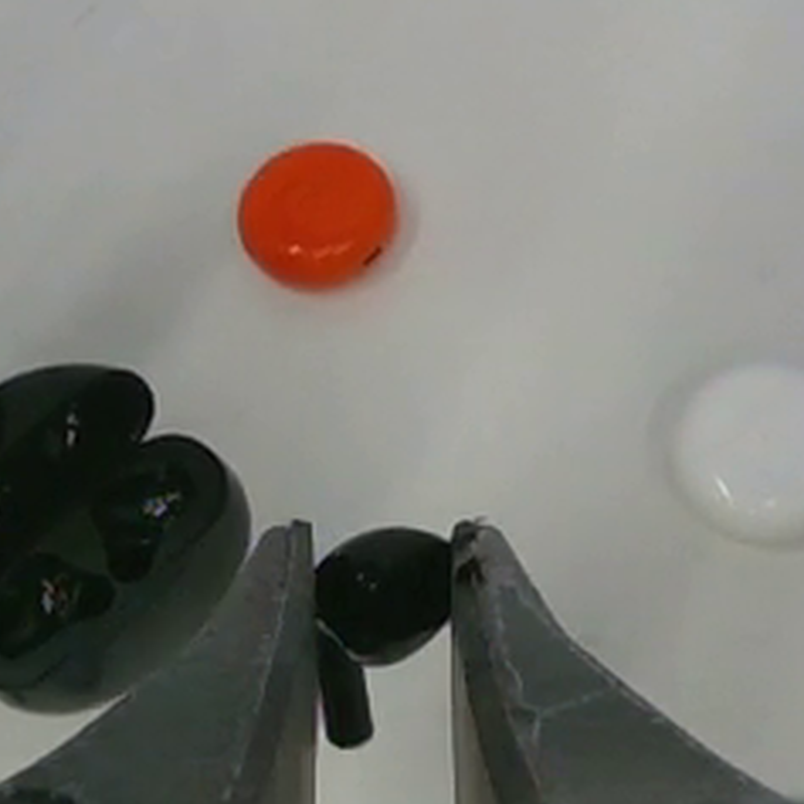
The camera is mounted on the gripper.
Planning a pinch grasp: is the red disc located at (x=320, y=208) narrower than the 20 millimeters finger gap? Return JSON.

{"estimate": false}

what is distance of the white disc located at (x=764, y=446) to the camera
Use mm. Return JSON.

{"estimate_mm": 338}

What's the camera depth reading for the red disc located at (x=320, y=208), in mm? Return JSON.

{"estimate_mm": 399}

